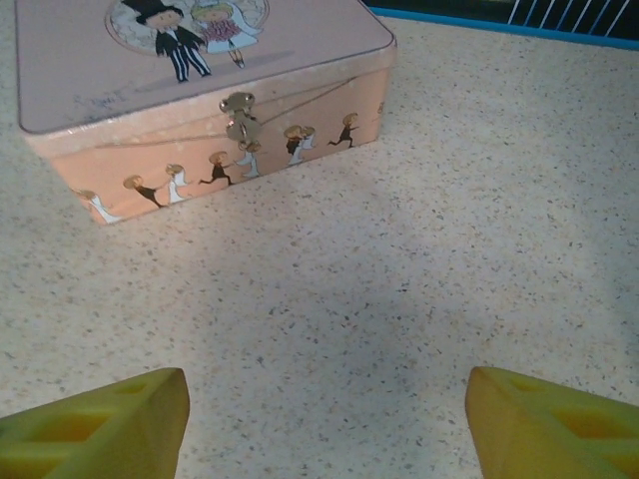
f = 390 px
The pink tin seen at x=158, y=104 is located 20.3 cm from the end effector's fingertips.
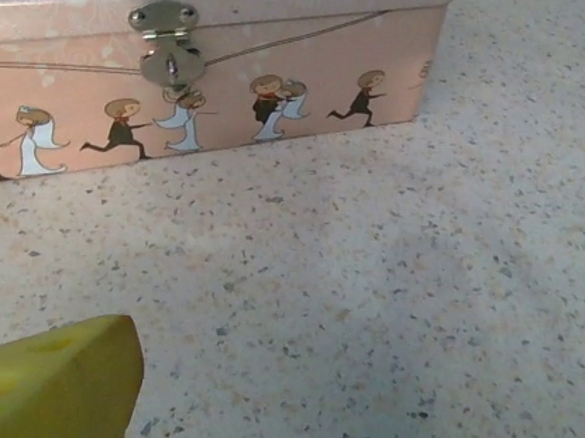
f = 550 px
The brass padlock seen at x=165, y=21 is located 14.4 cm from the end effector's fingertips.
